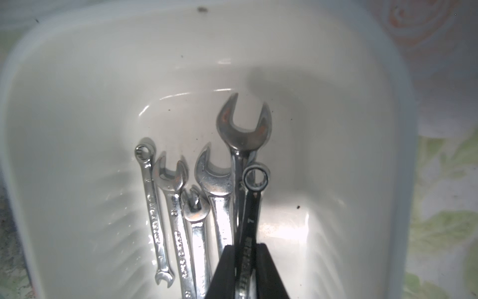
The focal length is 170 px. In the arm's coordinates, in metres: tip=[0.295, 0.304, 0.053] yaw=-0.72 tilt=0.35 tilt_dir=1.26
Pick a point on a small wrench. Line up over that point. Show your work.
Small wrench: at (246, 248)
Where the gripper would land: (241, 250)
Error right in the image ≈ 0.003 m
Error up in the image ≈ 0.004 m
Image right, in the arm's axes = (cos(yaw), sin(yaw)) = (cos(-0.72), sin(-0.72)) = (0.752, -0.659)
Image up, in the arm's axes = (-sin(yaw), cos(yaw)) = (0.659, 0.752)
Move = error right * image right + error up * image up = 0.003 * (0.752, -0.659) + 0.004 * (0.659, 0.752) = (0.005, 0.001) m
New position = tip + move = (0.295, 0.304) + (0.005, 0.001) = (0.300, 0.305) m
Distance to move = sqrt(0.005^2 + 0.001^2) = 0.005 m
Lined up already (within 0.02 m)? 0.005 < 0.02, so yes
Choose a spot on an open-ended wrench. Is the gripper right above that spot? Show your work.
Open-ended wrench: at (196, 208)
Where the gripper would land: (241, 250)
Error right in the image ≈ -0.041 m
Error up in the image ≈ 0.004 m
Image right, in the arm's axes = (cos(yaw), sin(yaw)) = (cos(-0.72), sin(-0.72)) = (0.752, -0.659)
Image up, in the arm's axes = (-sin(yaw), cos(yaw)) = (0.659, 0.752)
Move = error right * image right + error up * image up = -0.041 * (0.752, -0.659) + 0.004 * (0.659, 0.752) = (-0.028, 0.030) m
New position = tip + move = (0.295, 0.304) + (-0.028, 0.030) = (0.267, 0.334) m
Distance to move = sqrt((-0.028)^2 + 0.030^2) = 0.041 m
Lined up (within 0.02 m)? 0.041 >= 0.02, so no
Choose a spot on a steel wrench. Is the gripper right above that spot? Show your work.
Steel wrench: at (243, 153)
Where the gripper would land: (241, 250)
Error right in the image ≈ -0.003 m
Error up in the image ≈ 0.048 m
Image right, in the arm's axes = (cos(yaw), sin(yaw)) = (cos(-0.72), sin(-0.72)) = (0.752, -0.659)
Image up, in the arm's axes = (-sin(yaw), cos(yaw)) = (0.659, 0.752)
Move = error right * image right + error up * image up = -0.003 * (0.752, -0.659) + 0.048 * (0.659, 0.752) = (0.029, 0.038) m
New position = tip + move = (0.295, 0.304) + (0.029, 0.038) = (0.324, 0.342) m
Distance to move = sqrt(0.029^2 + 0.038^2) = 0.048 m
Lined up (within 0.02 m)? 0.048 >= 0.02, so no
